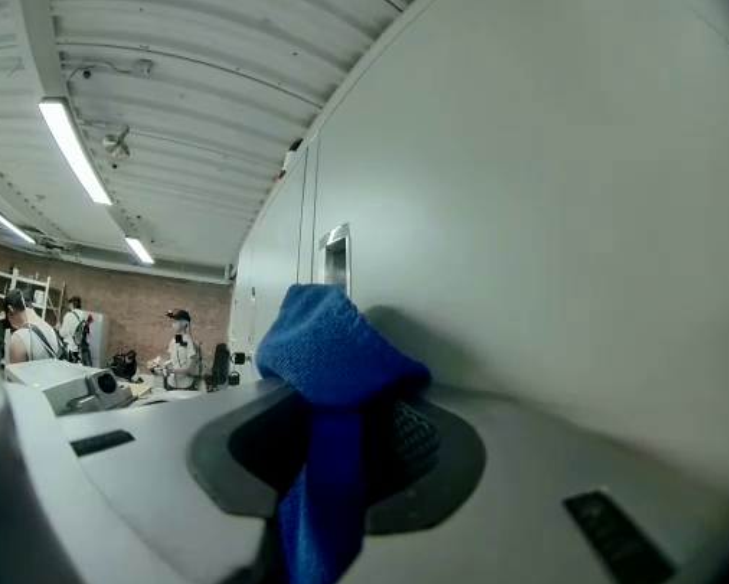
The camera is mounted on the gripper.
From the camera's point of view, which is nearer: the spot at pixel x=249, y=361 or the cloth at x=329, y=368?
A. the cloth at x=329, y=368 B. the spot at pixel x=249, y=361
A
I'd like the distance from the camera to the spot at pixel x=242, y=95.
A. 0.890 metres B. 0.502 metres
A
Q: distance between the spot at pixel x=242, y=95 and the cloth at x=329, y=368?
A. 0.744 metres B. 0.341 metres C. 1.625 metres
C
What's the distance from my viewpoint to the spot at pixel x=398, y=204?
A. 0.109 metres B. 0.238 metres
A
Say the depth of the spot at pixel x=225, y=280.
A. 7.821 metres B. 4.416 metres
B
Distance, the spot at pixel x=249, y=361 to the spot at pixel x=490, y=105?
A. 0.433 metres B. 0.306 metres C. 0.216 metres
A
